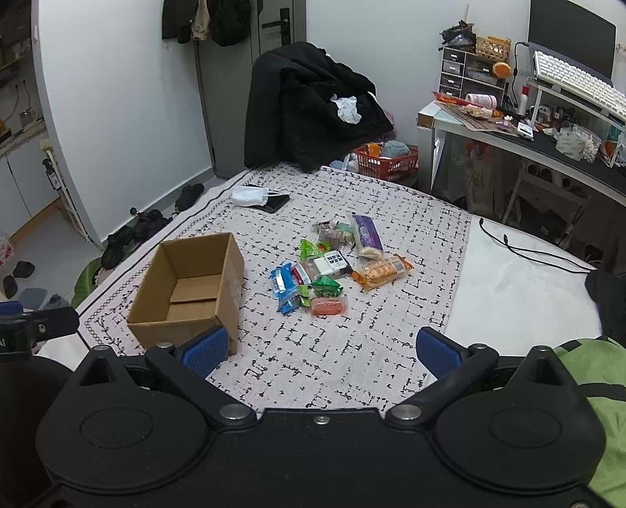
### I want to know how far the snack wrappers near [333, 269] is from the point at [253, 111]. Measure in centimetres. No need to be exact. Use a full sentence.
The point at [253, 111] lies at a distance from the snack wrappers near [333, 269] of about 58 centimetres.

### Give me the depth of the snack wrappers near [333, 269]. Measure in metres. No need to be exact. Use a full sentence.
In camera coordinates, the snack wrappers near [333, 269] has a depth of 0.53 metres.

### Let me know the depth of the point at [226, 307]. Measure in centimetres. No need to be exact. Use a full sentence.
The z-distance from the camera to the point at [226, 307] is 42 centimetres.

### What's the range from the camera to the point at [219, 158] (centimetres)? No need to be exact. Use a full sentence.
The camera sees the point at [219, 158] at a depth of 182 centimetres.

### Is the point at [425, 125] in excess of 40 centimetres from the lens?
yes

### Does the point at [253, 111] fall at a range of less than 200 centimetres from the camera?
yes

